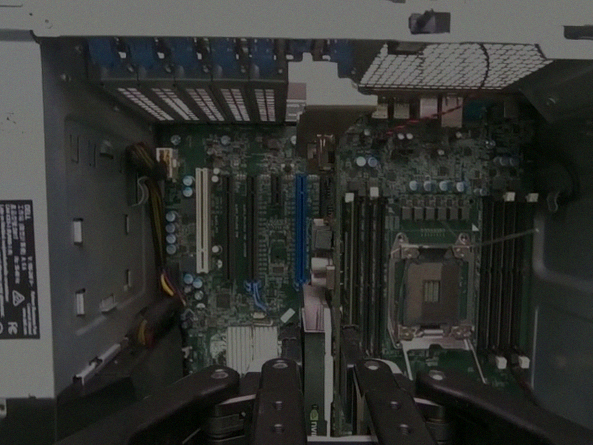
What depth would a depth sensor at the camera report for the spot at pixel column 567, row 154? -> 28.5 cm
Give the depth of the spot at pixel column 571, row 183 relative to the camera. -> 28.3 cm
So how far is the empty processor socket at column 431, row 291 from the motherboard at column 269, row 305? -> 14.3 cm
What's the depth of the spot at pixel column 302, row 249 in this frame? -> 30.8 cm
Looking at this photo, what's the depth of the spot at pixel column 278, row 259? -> 31.4 cm
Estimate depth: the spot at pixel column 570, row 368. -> 28.2 cm
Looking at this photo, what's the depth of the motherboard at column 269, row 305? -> 31.5 cm
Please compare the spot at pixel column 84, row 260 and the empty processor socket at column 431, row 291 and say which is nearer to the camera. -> the spot at pixel column 84, row 260
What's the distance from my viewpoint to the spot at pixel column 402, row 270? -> 31.8 cm
